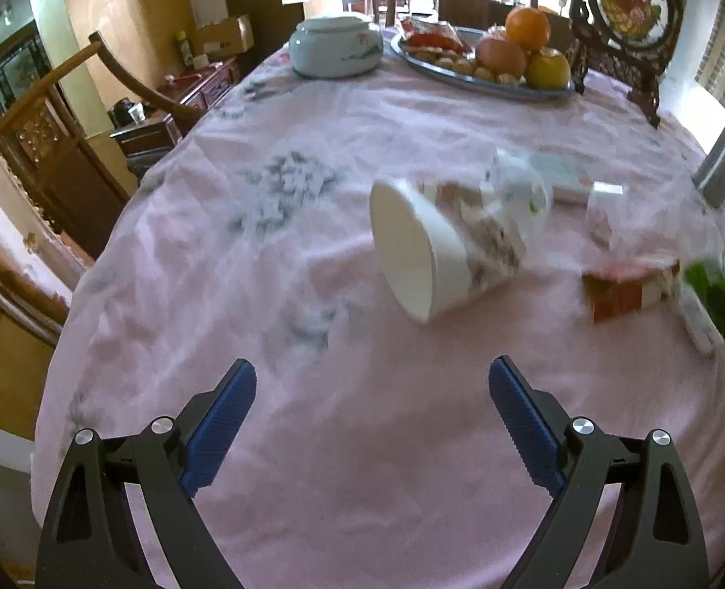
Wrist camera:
Of the pink-clothed worktop at (321, 483) and the fruit tray at (483, 78), the camera is closer to the pink-clothed worktop.
The camera is separated from point (308, 188) by 24 centimetres.
A straight line from the pink-clothed worktop at (321, 483) to point (211, 81) would be 197 centimetres long.
